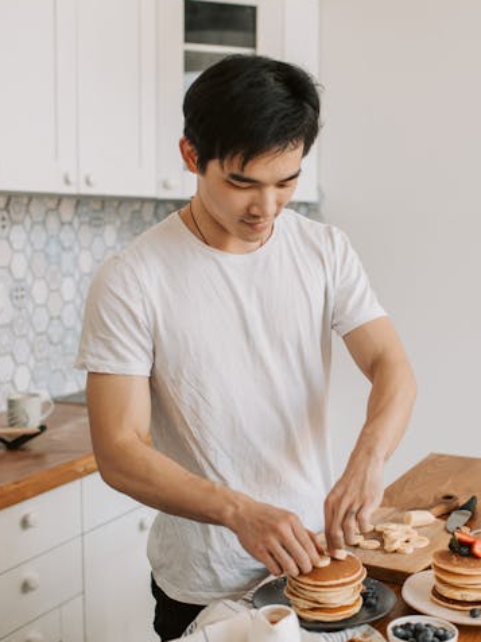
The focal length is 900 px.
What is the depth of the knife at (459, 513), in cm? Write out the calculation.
Edge pixels: (445, 528), (477, 504)
Actual size across the line of sight: about 7.6 cm
Size in pixels = sqrt((477 - 445)^2 + (528 - 504)^2) = 40 px
Distance from the camera = focal length * actual size / size in pixels = 900 * 7.6 / 40 = 171.0 cm
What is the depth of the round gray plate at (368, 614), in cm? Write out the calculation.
Edge pixels: (251, 606), (395, 603)
Actual size across the line of sight: about 21.4 cm
Size in pixels = sqrt((395 - 251)^2 + (606 - 603)^2) = 144 px
Distance from the camera = focal length * actual size / size in pixels = 900 * 21.4 / 144 = 133.8 cm
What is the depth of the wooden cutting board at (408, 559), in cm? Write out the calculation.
Edge pixels: (353, 551), (448, 535)
Actual size across the line of sight: about 16.0 cm
Size in pixels = sqrt((448 - 353)^2 + (551 - 535)^2) = 96 px
Distance from the camera = focal length * actual size / size in pixels = 900 * 16.0 / 96 = 150.0 cm
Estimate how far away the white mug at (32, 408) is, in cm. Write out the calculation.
Edge pixels: (6, 409), (52, 409)
Actual size across the line of sight: about 12.6 cm
Size in pixels = 52 - 6 = 46 px
Distance from the camera = focal length * actual size / size in pixels = 900 * 12.6 / 46 = 246.5 cm
